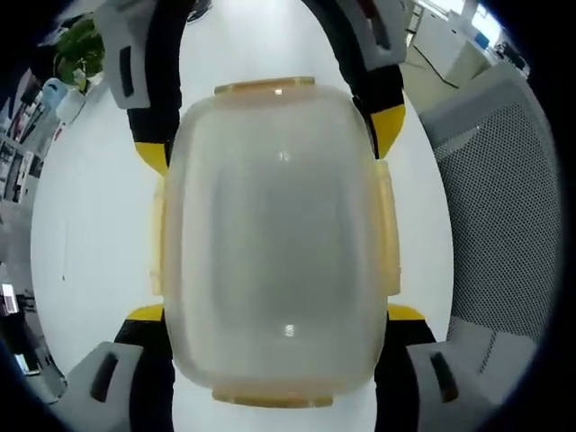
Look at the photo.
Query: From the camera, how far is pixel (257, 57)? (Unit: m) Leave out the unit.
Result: 0.20
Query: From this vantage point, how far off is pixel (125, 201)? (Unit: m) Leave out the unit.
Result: 0.17
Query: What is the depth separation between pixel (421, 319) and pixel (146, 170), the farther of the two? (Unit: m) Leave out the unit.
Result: 0.10
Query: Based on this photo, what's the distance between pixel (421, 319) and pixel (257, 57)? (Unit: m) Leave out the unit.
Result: 0.33
